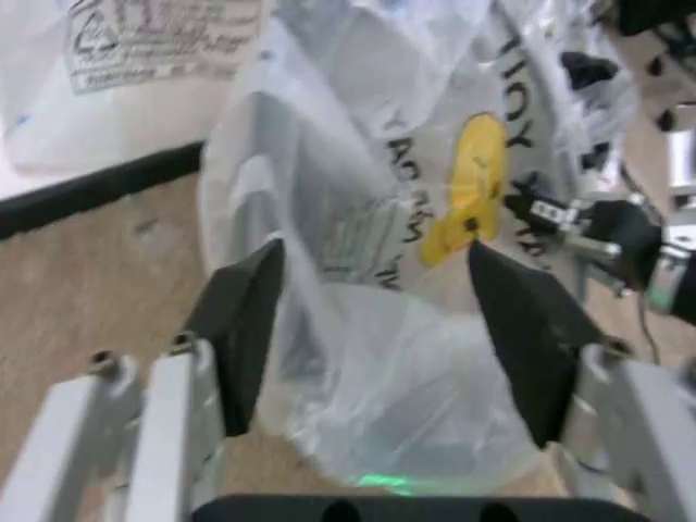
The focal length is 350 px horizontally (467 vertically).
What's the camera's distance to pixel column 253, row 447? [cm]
Around 45.5 centimeters.

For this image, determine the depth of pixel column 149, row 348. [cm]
Around 46.7 centimeters.

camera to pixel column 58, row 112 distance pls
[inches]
Around 13.3 inches.

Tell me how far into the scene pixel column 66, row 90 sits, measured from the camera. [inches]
Around 13.1 inches.

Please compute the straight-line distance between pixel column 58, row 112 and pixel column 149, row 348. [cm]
Around 23.5 centimeters.

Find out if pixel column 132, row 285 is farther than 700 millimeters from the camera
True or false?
False.

